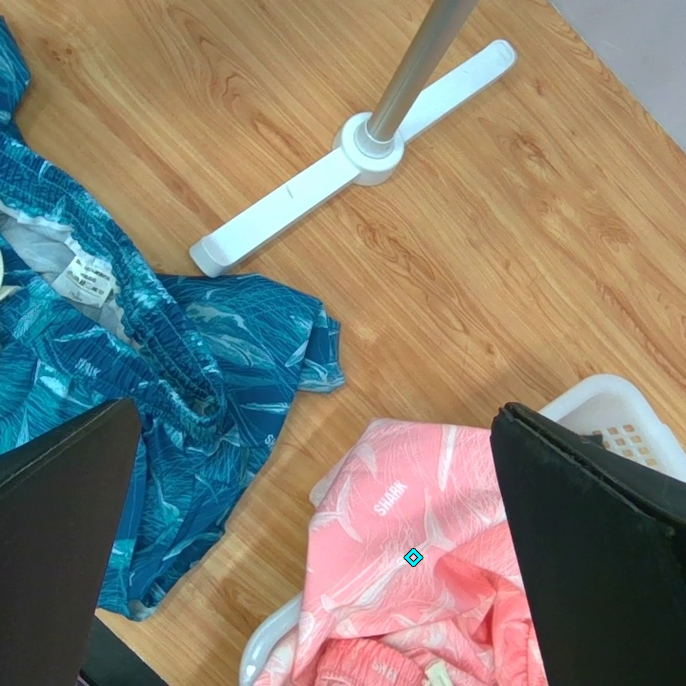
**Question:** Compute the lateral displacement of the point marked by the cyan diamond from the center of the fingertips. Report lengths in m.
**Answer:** right: 0.057 m

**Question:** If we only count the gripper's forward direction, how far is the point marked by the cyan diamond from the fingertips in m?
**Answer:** approximately 0.044 m

